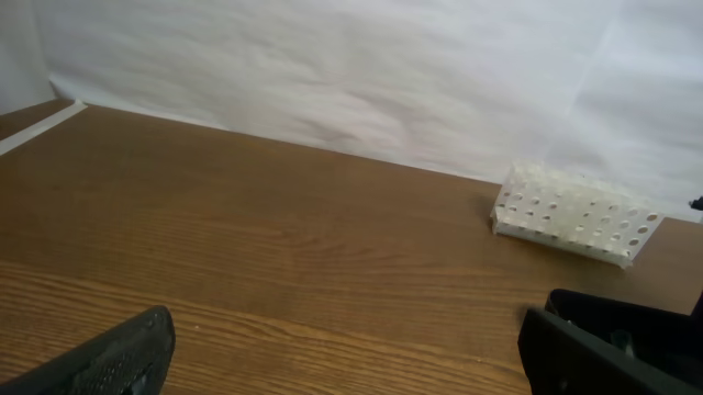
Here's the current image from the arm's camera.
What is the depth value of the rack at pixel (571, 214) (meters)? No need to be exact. 0.45 m
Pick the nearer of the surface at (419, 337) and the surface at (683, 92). The surface at (419, 337)
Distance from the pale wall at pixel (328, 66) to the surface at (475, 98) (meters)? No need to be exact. 0.24 m
